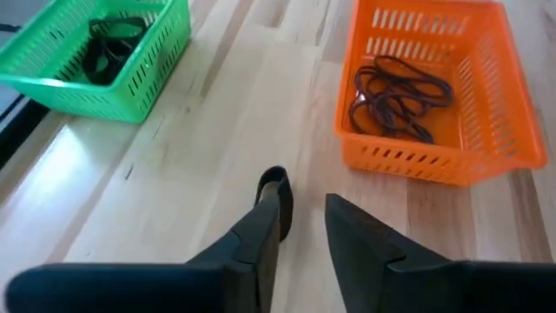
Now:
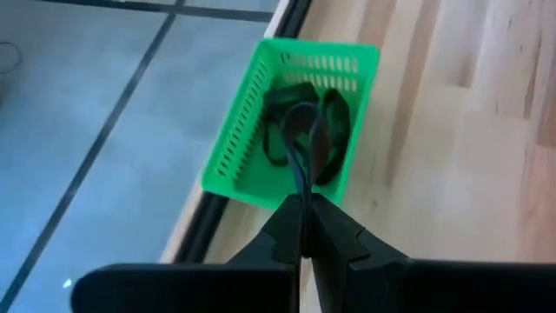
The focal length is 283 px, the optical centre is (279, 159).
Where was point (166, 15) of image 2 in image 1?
hidden
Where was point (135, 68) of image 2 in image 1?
hidden
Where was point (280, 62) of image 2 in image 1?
out of view
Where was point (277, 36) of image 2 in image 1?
out of view
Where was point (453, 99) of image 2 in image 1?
[266, 35]
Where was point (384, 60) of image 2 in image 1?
[215, 11]
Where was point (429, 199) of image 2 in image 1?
[236, 103]
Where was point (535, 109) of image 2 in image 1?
[323, 39]
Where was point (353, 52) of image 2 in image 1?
out of view
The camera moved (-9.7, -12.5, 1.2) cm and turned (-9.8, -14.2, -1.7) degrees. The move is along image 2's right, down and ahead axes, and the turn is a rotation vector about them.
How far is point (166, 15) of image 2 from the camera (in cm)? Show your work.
Match in image 1: hidden, so can't triangulate
Estimated depth ~ 182.8 cm
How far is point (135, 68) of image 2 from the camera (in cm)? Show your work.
Match in image 1: hidden, so can't triangulate
Estimated depth ~ 171.3 cm
